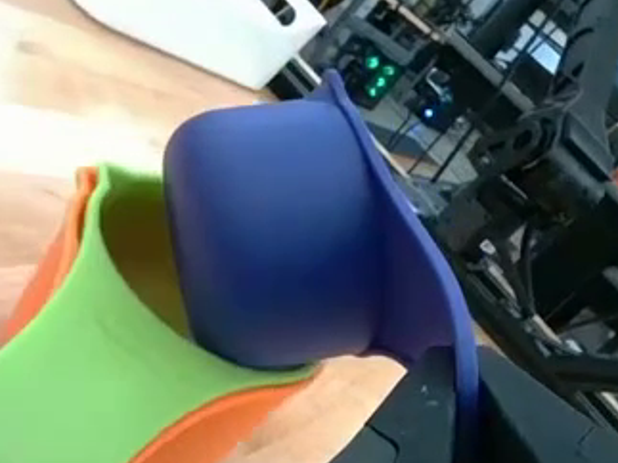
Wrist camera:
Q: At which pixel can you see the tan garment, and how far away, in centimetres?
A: No tan garment in this image.
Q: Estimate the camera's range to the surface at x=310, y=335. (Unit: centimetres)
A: 13.9
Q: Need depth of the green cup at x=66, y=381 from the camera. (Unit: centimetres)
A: 13.1
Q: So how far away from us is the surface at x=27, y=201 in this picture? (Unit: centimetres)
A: 25.7
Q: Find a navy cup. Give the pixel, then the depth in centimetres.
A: x=272, y=234, 13.2 centimeters
